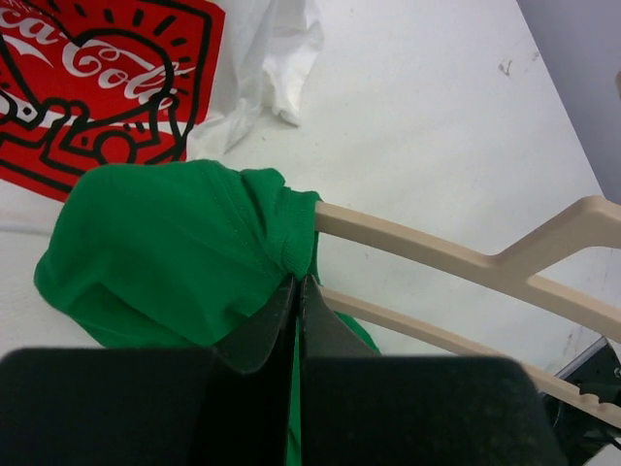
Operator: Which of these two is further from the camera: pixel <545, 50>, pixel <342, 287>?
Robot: Pixel <545, 50> is farther.
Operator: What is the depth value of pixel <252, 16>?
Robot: 29.3 cm from the camera.
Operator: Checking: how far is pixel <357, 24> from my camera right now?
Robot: I'd say 52.0 cm.
